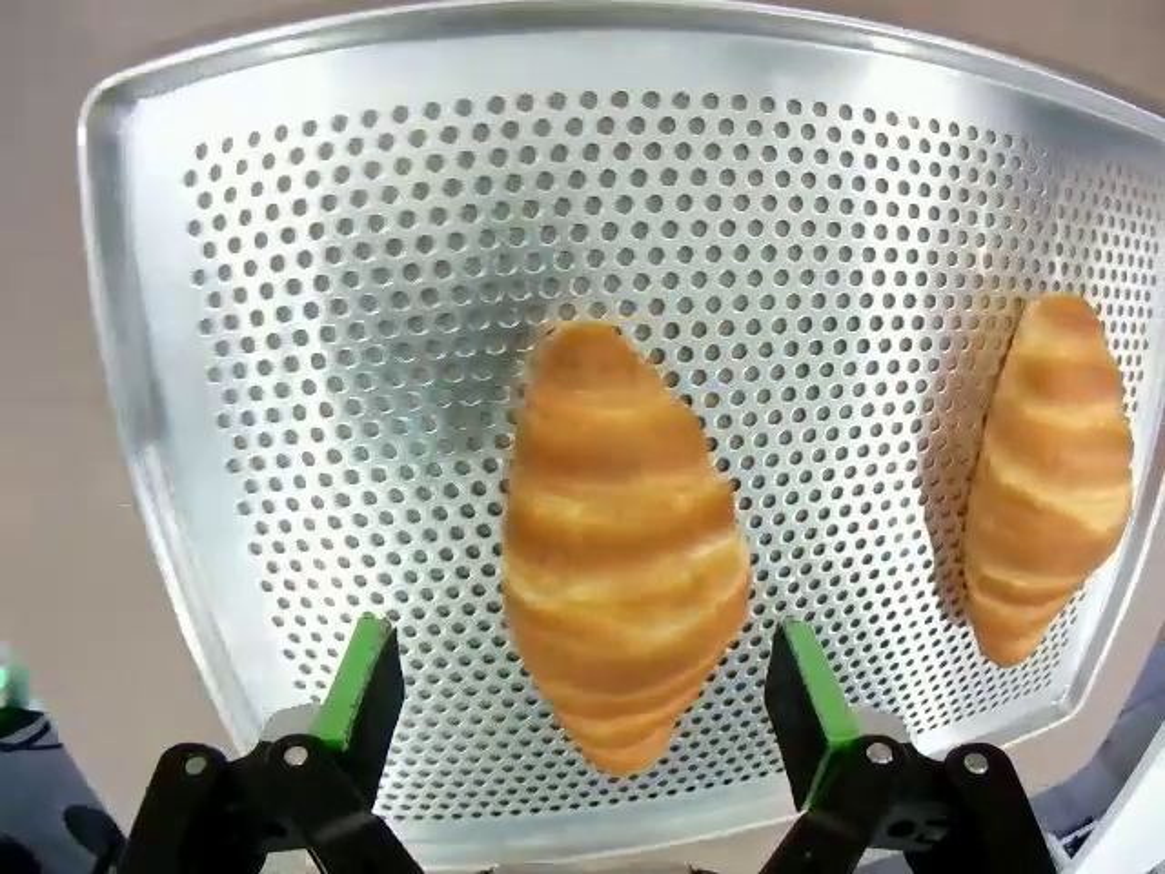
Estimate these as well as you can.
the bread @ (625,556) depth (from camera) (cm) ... 15
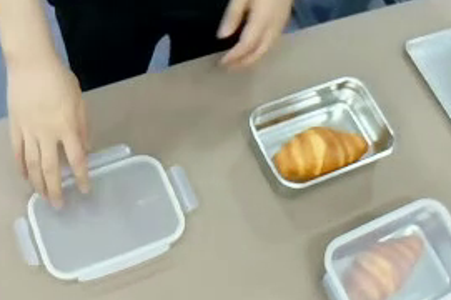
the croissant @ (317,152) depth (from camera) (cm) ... 79
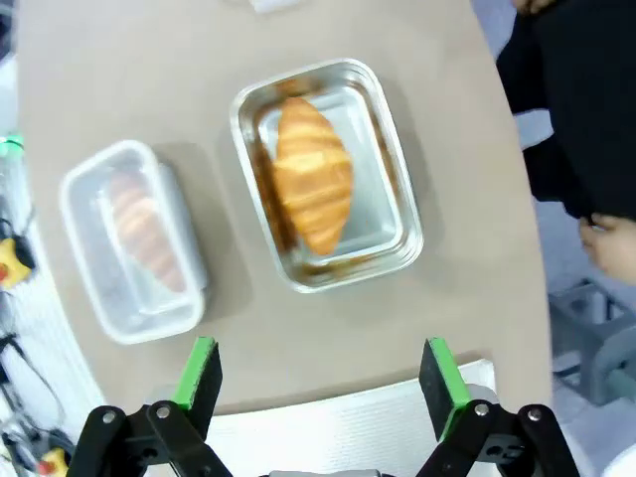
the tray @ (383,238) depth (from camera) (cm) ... 35
